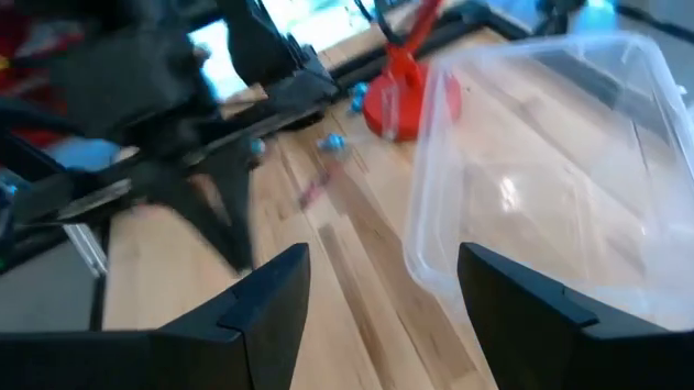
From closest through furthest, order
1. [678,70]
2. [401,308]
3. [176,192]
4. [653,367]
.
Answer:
[653,367] → [176,192] → [401,308] → [678,70]

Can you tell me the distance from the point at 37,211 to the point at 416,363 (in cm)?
31.6

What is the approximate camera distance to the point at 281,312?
77 mm

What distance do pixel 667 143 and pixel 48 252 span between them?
0.91 metres

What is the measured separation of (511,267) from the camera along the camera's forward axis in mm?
85

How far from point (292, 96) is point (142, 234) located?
47.4 centimetres

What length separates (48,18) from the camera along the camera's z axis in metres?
0.17

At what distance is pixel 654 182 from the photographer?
0.37 meters

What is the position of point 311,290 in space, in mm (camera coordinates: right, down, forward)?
(-41, 112, 419)

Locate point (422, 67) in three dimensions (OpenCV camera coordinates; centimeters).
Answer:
(12.0, -20.1, 55.9)

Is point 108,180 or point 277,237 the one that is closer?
point 108,180

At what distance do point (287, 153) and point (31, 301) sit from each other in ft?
1.47

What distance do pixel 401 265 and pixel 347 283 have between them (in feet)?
0.22

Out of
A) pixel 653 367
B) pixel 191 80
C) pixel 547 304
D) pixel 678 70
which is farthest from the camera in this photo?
pixel 678 70

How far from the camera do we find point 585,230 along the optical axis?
0.36 meters

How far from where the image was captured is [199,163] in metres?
0.21

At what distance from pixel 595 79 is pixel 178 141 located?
1.730ft

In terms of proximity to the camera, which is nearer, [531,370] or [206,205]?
[531,370]

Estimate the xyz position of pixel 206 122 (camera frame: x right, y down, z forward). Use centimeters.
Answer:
(-8.2, -4.2, 21.0)

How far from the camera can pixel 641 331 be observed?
56 mm

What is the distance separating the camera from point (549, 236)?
0.37m

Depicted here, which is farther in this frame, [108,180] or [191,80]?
[108,180]

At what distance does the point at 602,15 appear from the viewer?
177.3 centimetres
